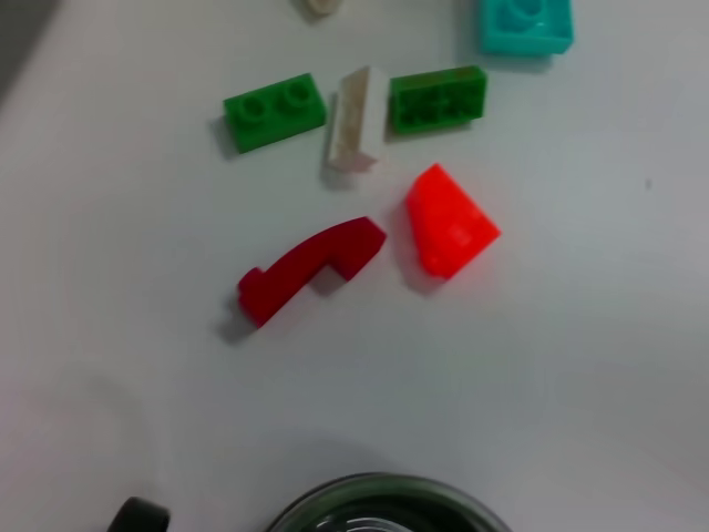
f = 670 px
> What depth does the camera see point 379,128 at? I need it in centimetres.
about 22.2 cm
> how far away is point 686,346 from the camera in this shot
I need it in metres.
about 0.228 m
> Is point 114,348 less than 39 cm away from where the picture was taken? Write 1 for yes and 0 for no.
1
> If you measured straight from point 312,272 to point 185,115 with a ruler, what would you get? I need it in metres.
about 0.072 m
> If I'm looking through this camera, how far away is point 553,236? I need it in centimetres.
about 23.4 cm
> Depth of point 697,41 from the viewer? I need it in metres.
about 0.263 m
